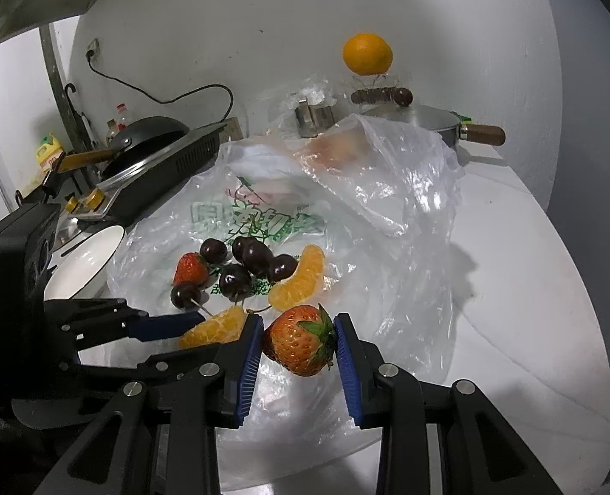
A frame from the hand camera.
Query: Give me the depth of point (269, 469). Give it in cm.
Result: ~10.4 cm
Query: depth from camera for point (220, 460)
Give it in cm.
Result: ~10.9 cm
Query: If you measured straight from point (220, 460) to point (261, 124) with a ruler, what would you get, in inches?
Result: ~29.1 in
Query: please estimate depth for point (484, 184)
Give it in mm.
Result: ~271 mm
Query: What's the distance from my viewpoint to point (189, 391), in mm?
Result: ~65 mm
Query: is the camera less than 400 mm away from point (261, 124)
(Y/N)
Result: N
